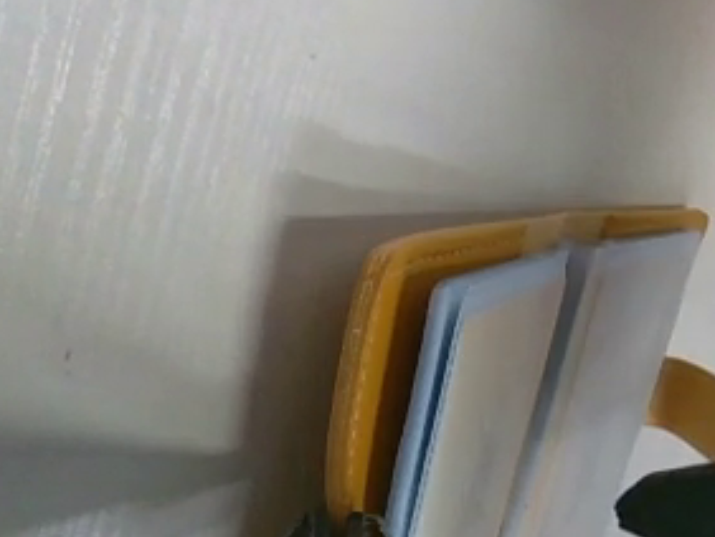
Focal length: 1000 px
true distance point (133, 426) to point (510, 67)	9.2 cm
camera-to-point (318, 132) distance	14.3 cm
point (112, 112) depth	11.5 cm
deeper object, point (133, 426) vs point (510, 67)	Point (510, 67)
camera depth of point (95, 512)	13.0 cm
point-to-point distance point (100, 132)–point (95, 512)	5.1 cm
